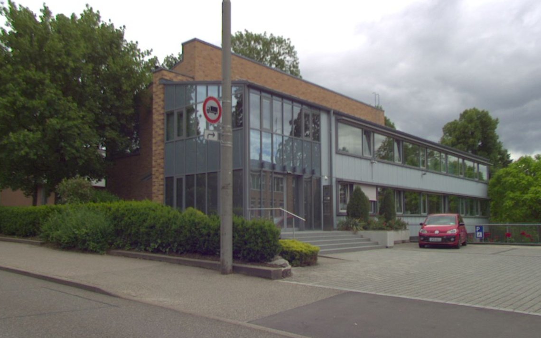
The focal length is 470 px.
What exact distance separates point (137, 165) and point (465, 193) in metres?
25.7

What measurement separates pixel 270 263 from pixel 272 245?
401mm

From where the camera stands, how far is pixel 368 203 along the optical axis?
22.0 meters

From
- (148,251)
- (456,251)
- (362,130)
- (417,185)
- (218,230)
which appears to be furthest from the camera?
(417,185)

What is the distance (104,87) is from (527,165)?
34.9 meters

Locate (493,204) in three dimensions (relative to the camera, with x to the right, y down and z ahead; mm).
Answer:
(20333, 3149, 43807)

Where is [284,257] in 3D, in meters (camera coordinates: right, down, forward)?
(0.36, 2.24, 12.20)

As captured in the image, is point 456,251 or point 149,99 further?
point 149,99

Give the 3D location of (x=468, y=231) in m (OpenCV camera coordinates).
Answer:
(9.68, 3.00, 23.39)

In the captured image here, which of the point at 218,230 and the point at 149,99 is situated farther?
the point at 149,99

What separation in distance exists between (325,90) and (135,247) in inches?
844

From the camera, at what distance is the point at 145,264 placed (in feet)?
36.6

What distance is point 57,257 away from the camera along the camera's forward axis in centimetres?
1257

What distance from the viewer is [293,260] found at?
39.9 ft

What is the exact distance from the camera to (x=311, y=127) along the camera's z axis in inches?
851

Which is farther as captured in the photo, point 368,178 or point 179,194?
point 368,178

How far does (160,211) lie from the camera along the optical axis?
13.1 m

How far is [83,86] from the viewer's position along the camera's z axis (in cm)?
2181

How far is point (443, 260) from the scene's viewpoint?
14.5m

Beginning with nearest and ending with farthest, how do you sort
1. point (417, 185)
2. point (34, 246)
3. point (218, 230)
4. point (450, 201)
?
1. point (218, 230)
2. point (34, 246)
3. point (417, 185)
4. point (450, 201)

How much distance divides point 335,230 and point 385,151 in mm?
10679

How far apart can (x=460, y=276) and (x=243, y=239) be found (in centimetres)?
501

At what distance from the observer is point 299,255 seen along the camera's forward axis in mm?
12277
